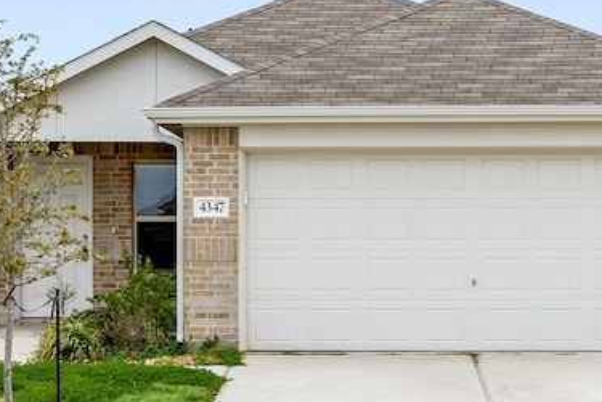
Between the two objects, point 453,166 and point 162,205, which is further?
point 162,205

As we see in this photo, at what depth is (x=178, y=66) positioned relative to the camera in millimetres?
15124

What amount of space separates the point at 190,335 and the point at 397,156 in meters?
2.98

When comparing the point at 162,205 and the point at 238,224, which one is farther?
the point at 162,205

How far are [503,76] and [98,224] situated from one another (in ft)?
19.8

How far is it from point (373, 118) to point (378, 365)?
8.51 ft

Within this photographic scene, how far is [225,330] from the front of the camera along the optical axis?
1294 cm

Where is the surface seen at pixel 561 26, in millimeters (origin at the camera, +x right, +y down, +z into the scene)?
(3176, -2127, 14262)

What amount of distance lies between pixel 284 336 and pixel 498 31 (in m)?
4.53

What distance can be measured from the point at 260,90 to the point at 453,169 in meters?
2.29

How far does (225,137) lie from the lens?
12895 millimetres

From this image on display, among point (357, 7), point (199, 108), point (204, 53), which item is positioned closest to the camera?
point (199, 108)

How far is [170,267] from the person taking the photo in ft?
53.3

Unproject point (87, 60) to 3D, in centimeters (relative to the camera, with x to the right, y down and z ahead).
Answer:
(-263, -174, 1465)

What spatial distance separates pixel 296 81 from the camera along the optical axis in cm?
1325

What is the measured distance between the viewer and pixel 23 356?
43.5ft

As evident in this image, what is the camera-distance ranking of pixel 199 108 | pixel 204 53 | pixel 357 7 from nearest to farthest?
pixel 199 108 < pixel 204 53 < pixel 357 7

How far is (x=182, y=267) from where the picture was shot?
512 inches

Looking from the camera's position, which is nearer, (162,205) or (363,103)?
(363,103)

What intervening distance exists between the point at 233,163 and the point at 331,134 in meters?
1.11

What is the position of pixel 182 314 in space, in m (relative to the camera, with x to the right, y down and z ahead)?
(-1.29, 1.23, 12.99)

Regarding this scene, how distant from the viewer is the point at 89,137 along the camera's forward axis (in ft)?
48.9

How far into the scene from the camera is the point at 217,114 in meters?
12.7
